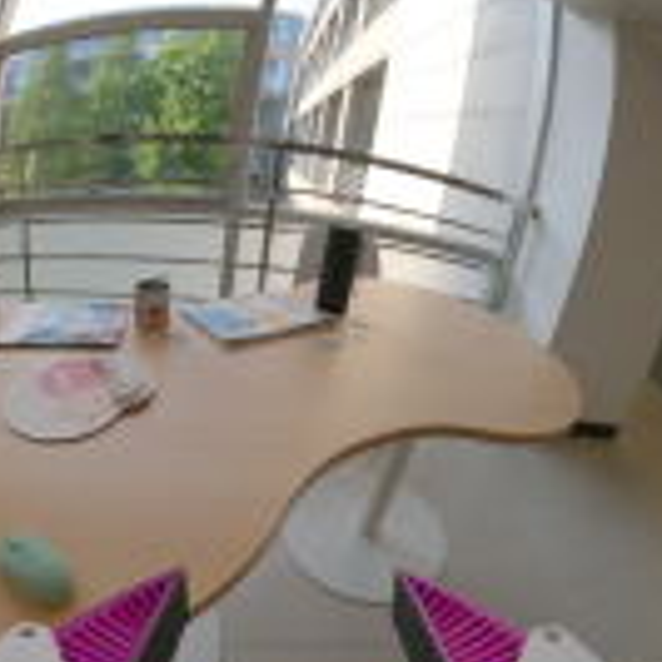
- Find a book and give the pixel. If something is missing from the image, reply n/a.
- (246, 321)
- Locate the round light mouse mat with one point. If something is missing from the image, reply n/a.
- (72, 395)
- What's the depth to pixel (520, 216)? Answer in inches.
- 88.2 in.
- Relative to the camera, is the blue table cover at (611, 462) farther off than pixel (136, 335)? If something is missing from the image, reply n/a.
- n/a
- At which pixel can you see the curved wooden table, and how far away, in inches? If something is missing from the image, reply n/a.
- (231, 420), 23.6 in
